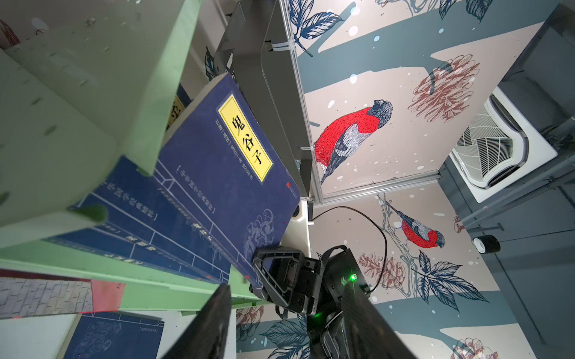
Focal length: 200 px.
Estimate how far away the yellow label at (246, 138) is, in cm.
19.0
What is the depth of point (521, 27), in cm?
41.7
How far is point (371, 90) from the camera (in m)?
0.502
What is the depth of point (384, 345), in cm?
6.1
